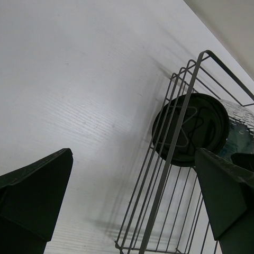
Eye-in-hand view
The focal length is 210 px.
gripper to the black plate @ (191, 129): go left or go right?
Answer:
right
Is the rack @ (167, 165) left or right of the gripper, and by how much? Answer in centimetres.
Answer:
4.8 cm to the right
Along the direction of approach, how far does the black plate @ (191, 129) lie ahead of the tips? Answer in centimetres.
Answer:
16.2 cm
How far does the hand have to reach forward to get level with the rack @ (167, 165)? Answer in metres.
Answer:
0.078 m
